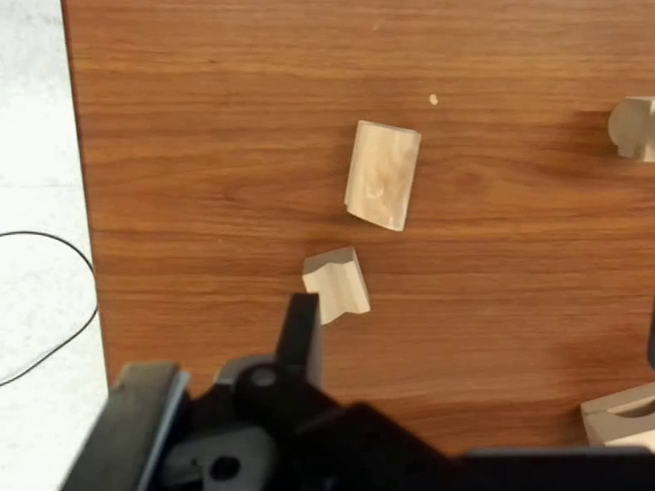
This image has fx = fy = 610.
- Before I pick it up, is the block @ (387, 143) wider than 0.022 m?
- Yes
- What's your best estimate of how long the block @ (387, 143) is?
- 0.049 m
